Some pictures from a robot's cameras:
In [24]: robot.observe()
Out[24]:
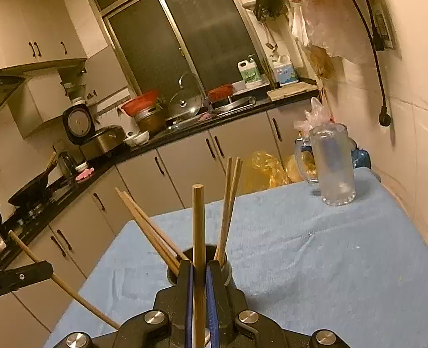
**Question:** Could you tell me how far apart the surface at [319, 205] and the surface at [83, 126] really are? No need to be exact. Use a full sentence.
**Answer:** The distance of the surface at [319, 205] from the surface at [83, 126] is about 1.8 meters.

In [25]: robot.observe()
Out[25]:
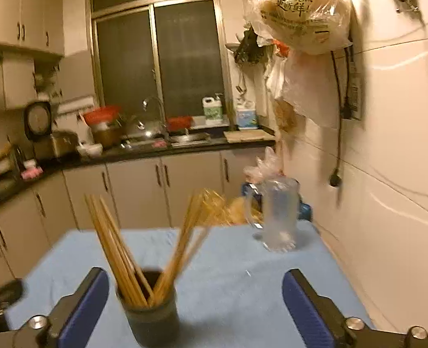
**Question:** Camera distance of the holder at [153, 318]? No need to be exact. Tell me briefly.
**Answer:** The holder at [153, 318] sits 0.3 meters from the camera.

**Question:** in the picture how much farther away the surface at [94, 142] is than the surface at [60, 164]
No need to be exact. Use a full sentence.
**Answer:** The camera's distance to the surface at [94, 142] is greater than its distance to the surface at [60, 164] by 0.4 meters.

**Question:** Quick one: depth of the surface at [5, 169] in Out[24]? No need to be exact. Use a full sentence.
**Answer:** In camera coordinates, the surface at [5, 169] in Out[24] has a depth of 1.2 meters.

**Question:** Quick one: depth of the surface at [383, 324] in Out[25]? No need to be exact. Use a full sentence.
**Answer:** Looking through the camera, the surface at [383, 324] in Out[25] is about 0.4 meters away.

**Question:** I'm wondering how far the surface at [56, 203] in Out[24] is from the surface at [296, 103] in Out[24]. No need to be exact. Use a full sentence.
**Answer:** The direct distance between the surface at [296, 103] in Out[24] and the surface at [56, 203] in Out[24] works out to 1.4 meters.

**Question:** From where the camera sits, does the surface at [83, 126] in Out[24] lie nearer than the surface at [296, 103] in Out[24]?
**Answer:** no

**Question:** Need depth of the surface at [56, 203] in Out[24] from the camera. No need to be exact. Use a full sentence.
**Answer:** Seen from the camera, the surface at [56, 203] in Out[24] lies at a depth of 1.1 meters.

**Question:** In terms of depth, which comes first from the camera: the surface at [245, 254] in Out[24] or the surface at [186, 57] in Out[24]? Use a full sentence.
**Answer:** In the comparison between the surface at [245, 254] in Out[24] and the surface at [186, 57] in Out[24], the closer to the camera is the surface at [245, 254] in Out[24].

